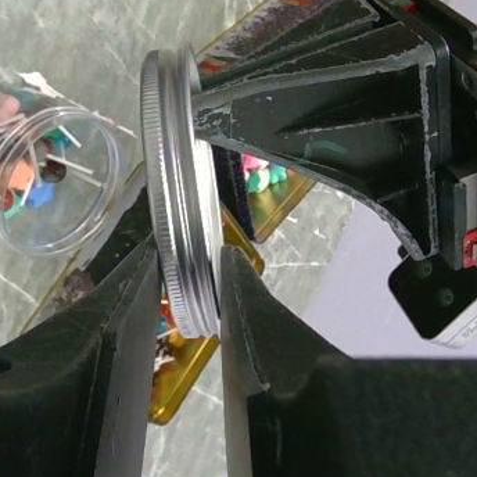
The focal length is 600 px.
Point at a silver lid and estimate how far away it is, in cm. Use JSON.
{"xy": [180, 175], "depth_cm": 14.4}
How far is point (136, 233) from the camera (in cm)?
42.9
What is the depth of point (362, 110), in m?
0.21
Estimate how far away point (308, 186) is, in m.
0.57
